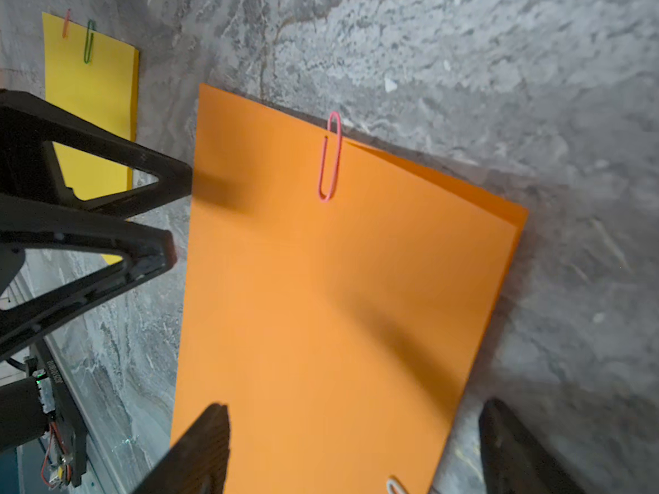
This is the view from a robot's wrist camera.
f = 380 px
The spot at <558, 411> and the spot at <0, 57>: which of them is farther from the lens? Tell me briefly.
The spot at <0, 57>, by depth.
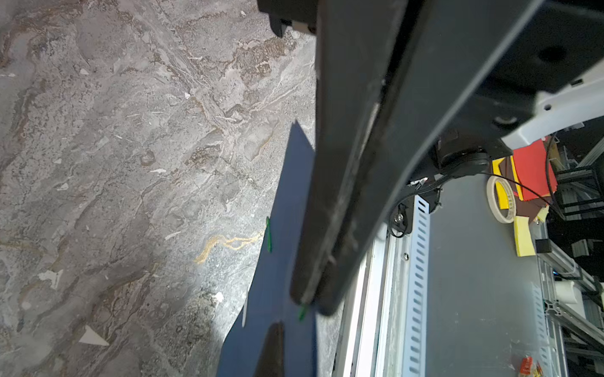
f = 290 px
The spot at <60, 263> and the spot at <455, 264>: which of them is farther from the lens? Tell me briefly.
The spot at <455, 264>, by depth.
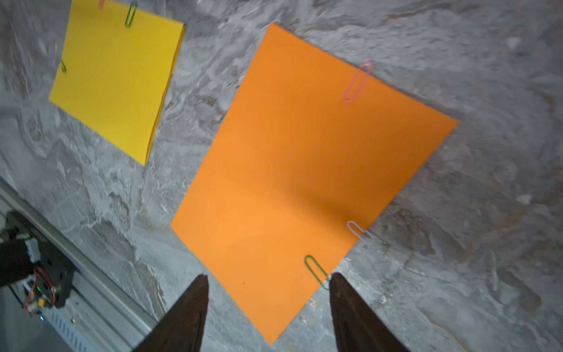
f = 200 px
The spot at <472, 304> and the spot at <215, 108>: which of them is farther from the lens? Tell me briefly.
The spot at <215, 108>, by depth.
